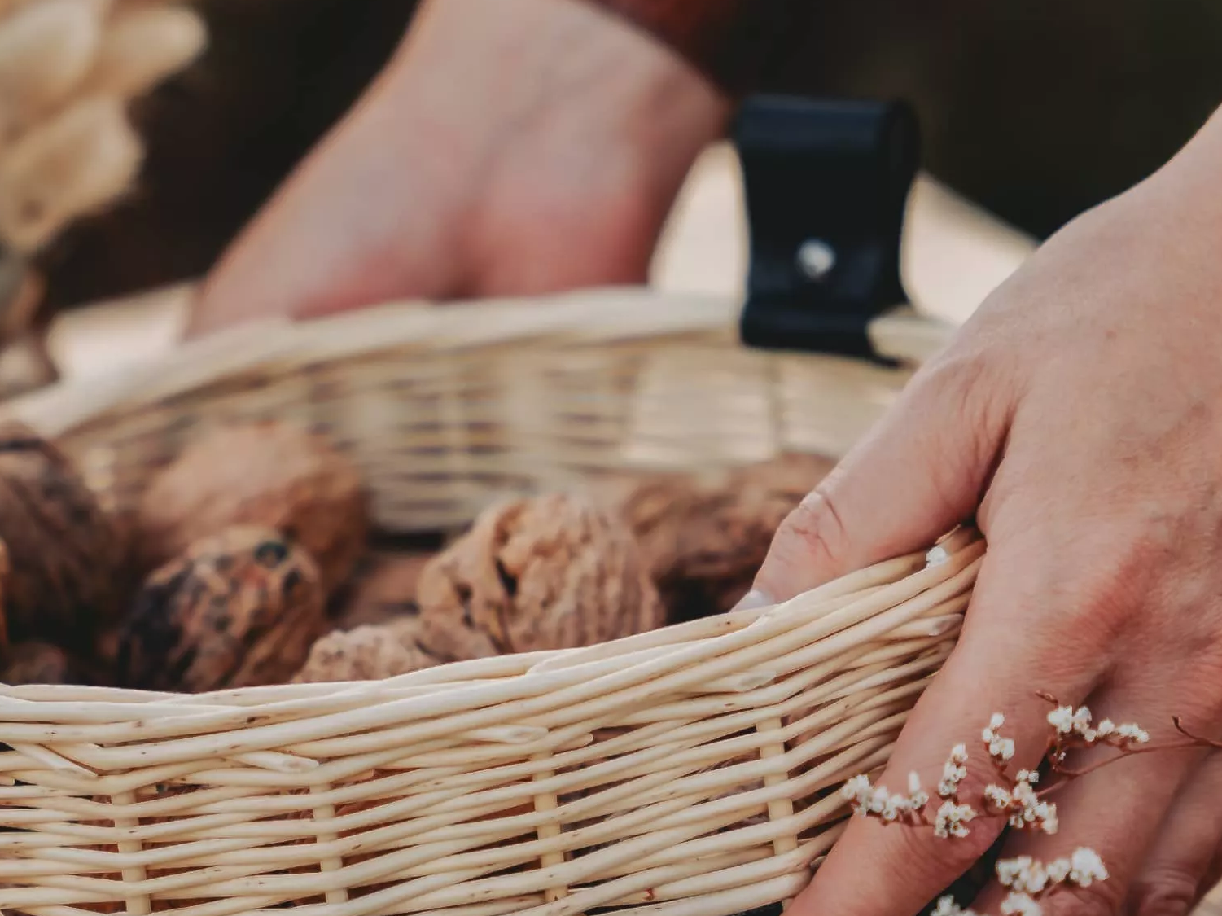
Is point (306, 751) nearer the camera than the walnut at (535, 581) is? yes
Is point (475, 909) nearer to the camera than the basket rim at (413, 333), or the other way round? It's point (475, 909).
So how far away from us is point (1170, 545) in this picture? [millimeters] Around 521 mm.
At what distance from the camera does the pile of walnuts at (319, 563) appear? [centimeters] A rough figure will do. About 67 cm.
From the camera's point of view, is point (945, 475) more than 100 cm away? no
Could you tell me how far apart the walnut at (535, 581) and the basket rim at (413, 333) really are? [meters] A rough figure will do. 0.11 m or so.
